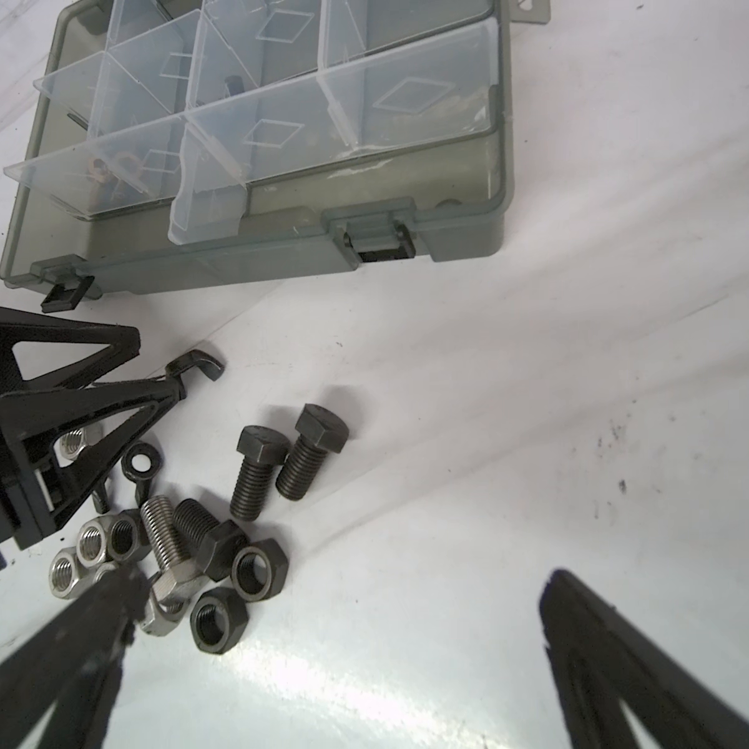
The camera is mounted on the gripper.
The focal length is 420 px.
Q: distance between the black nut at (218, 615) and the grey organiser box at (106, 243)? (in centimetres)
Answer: 24.3
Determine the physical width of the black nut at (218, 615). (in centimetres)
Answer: 2.7
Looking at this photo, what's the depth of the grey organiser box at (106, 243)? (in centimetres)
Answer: 30.3
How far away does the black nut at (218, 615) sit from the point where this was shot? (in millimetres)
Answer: 205
